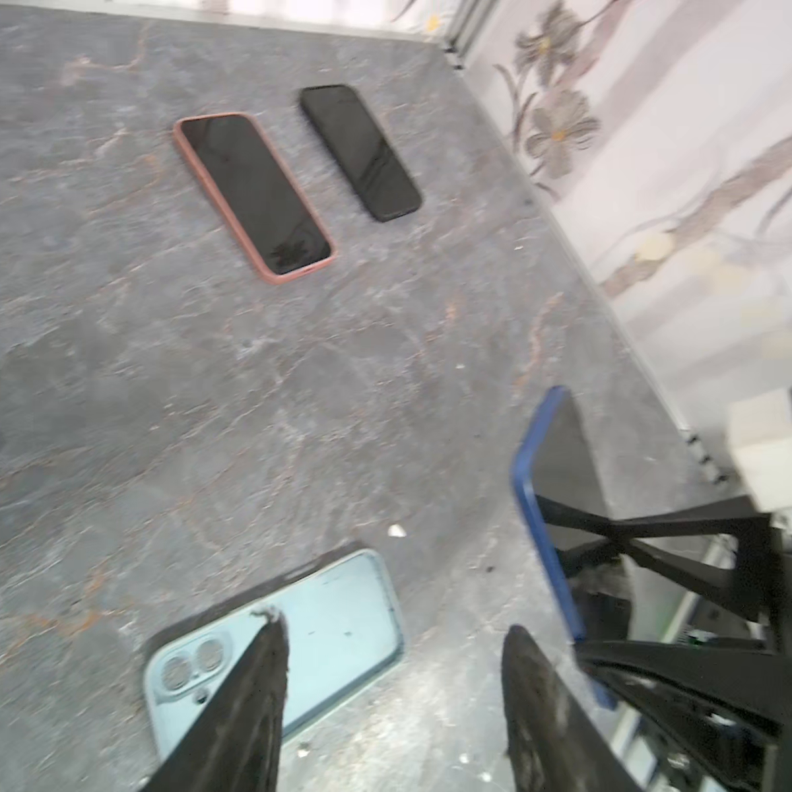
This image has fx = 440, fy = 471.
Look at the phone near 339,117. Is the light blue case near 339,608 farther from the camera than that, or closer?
closer

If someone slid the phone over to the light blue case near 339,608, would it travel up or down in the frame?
down

